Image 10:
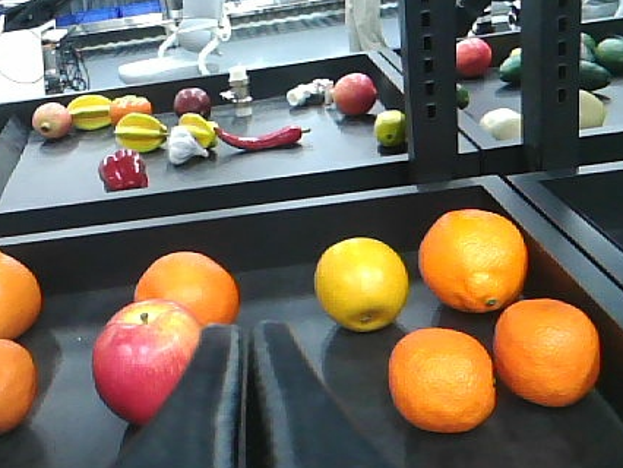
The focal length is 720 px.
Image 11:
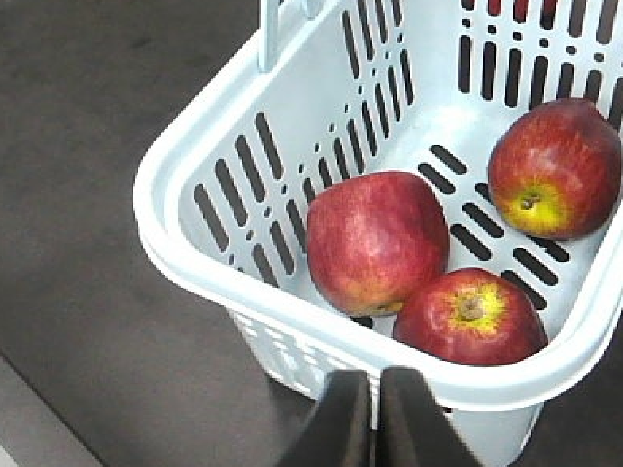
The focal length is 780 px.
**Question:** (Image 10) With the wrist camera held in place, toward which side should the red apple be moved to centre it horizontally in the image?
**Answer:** right

